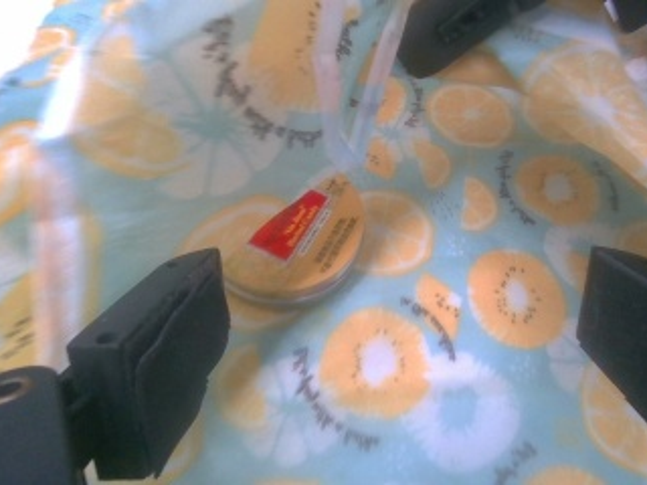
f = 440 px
1. Any idea how far pixel column 207, row 443 is from the round tin @ column 298, row 247 in metres?
Approximately 0.081 m.
2. Any idea how far pixel column 449, row 334 is from pixel column 490, row 21 in metres?
Approximately 0.127 m.
3. Any idea how far pixel column 437, row 318 is from pixel column 393, row 326 in metres?
Approximately 0.020 m.
